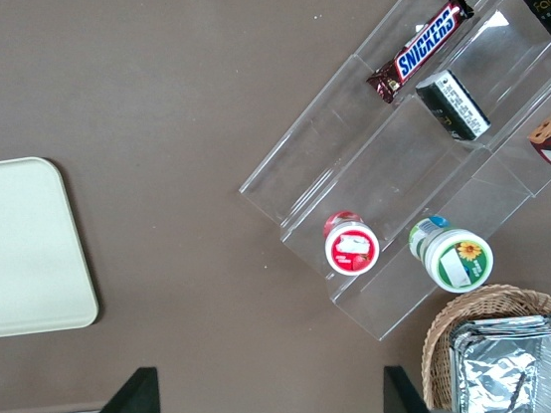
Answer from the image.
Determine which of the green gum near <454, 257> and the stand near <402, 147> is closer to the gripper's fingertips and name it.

green gum

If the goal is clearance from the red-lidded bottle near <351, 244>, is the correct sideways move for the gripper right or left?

left

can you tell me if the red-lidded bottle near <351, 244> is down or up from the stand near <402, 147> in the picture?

down

